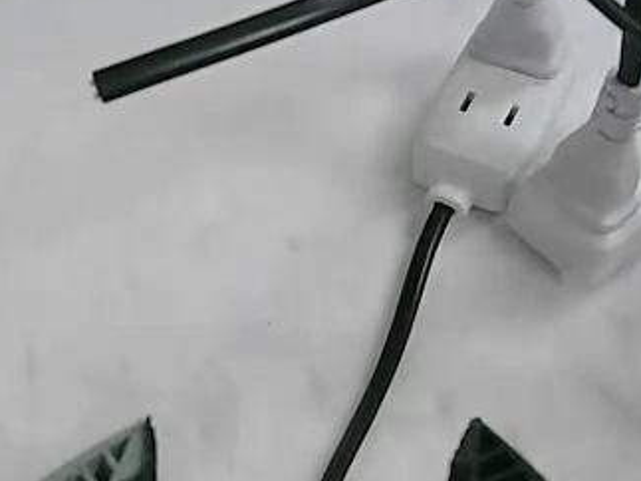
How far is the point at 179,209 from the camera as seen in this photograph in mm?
263

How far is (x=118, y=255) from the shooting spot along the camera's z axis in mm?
254

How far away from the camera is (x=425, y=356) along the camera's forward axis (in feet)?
0.771

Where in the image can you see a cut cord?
(304, 12)

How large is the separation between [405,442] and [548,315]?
5.2cm

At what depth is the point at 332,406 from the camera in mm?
227

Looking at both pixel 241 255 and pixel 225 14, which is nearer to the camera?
pixel 241 255

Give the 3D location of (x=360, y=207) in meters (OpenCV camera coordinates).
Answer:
(0.011, -0.009, 0.262)

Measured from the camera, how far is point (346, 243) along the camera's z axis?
25.5 centimetres

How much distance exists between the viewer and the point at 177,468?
0.218m

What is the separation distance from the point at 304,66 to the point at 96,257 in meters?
0.094

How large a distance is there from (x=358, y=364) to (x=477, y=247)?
0.049m

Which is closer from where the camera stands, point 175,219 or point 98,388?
point 98,388

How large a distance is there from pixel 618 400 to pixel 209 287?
10.8cm

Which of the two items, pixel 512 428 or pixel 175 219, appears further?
pixel 175 219

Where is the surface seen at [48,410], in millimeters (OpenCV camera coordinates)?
(-71, 44, 227)

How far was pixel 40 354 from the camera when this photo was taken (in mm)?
236

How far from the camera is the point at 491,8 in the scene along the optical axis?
9.97 inches
